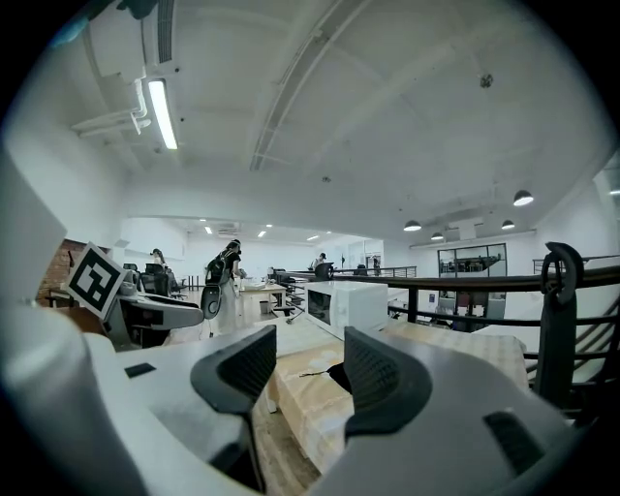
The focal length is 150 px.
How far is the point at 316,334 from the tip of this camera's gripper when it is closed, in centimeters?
71.3

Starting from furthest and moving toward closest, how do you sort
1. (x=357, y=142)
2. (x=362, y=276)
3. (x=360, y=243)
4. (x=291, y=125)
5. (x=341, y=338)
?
(x=360, y=243), (x=357, y=142), (x=291, y=125), (x=362, y=276), (x=341, y=338)

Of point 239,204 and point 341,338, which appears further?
point 239,204

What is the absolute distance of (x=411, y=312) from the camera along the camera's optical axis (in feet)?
2.749

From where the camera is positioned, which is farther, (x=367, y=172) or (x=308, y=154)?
(x=367, y=172)

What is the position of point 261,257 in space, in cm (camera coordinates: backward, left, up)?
(-614.0, 210.1, -9.8)

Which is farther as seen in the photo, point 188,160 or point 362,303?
point 188,160

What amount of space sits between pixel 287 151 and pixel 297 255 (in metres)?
4.661

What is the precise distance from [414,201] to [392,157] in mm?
2121

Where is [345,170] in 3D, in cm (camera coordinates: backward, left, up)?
(-313.0, -84.2, 198.7)

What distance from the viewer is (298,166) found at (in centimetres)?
300.7

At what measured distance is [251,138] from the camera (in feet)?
6.686

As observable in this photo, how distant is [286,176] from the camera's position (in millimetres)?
3180

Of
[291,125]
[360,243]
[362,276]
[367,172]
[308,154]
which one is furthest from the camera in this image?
[360,243]

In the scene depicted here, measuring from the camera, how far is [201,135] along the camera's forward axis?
1.757 m

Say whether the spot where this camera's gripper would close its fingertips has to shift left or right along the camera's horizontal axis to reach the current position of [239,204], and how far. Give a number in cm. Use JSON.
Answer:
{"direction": "left", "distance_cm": 148.2}

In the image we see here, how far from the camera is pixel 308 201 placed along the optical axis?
3491mm

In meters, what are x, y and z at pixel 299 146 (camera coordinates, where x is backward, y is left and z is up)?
(-2.486, 0.194, 2.125)

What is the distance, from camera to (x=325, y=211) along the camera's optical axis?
146.60 inches

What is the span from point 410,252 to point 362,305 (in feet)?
23.093

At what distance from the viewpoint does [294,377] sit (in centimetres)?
39.2

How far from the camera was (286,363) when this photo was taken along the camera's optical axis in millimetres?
466

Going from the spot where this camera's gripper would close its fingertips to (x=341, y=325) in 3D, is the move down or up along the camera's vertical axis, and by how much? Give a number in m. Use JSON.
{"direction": "down", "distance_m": 0.260}

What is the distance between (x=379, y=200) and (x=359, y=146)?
2127 millimetres

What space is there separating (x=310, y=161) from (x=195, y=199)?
2543 millimetres

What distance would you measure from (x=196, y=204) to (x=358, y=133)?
3.414 meters

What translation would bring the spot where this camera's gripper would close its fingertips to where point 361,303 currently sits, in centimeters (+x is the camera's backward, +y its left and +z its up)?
(-51.4, -24.1, -16.6)
